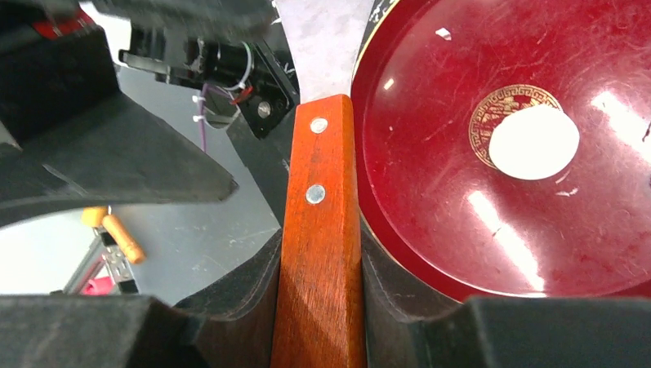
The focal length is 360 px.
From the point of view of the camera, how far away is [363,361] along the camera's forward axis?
9.1 centimetres

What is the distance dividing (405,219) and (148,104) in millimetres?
494

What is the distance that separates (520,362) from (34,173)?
0.177 meters

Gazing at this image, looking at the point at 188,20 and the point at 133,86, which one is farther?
the point at 133,86

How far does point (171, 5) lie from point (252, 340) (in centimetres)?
7.6

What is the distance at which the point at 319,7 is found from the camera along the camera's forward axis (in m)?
0.182

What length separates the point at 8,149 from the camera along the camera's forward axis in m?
0.147

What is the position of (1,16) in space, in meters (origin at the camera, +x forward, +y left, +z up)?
(0.130, 0.119, 0.061)

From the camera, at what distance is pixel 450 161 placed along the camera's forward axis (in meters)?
0.318

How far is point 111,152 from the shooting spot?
15.6 cm

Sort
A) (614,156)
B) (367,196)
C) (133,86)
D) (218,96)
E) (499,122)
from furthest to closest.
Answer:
1. (133,86)
2. (218,96)
3. (367,196)
4. (499,122)
5. (614,156)

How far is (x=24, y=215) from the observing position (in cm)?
14.4

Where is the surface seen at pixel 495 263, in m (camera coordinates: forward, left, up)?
(0.298, -0.144, -0.067)

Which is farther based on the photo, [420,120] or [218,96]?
[218,96]

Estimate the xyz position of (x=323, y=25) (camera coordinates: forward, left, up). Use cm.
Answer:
(17.3, 0.1, 7.7)

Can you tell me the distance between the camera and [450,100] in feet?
1.035

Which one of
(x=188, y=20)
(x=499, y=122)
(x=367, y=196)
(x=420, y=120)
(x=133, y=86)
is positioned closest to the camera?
(x=188, y=20)

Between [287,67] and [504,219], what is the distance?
0.295 meters

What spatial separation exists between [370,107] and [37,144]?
27.7 centimetres

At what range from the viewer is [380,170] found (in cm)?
35.9

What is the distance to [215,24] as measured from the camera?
0.083 m

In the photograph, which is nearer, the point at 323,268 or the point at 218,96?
the point at 323,268

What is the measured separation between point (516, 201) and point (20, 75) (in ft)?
1.039
